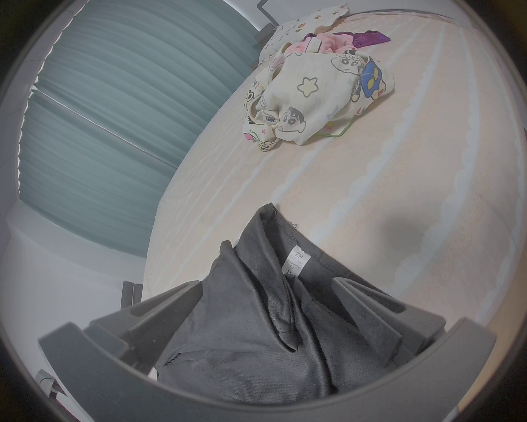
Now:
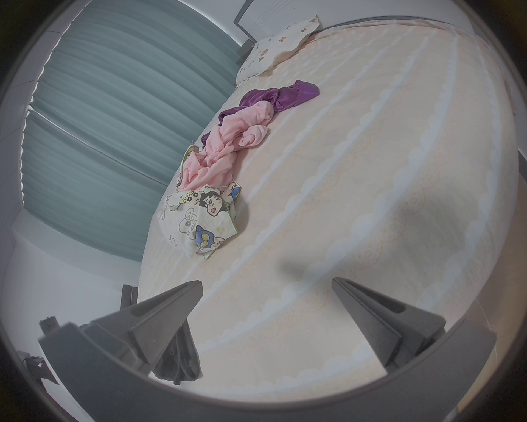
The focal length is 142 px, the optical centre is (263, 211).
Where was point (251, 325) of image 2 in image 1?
[474, 148]
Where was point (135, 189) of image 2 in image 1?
[140, 173]
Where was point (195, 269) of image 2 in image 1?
[313, 160]
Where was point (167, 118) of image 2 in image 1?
[182, 95]
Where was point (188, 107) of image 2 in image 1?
[205, 85]
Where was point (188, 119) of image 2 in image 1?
[204, 98]
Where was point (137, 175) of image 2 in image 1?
[144, 157]
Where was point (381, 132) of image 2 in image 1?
out of view
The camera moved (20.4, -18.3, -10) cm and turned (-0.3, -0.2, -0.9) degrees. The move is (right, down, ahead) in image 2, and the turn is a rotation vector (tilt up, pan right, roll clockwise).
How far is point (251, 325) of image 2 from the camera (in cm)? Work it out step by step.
Same point in image 1: (474, 148)
Lens distortion: too large to triangulate
Estimated depth: about 13.4 cm
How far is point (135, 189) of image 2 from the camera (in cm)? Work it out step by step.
Same point in image 1: (140, 173)
Lens distortion: too large to triangulate
Estimated depth: about 132.8 cm
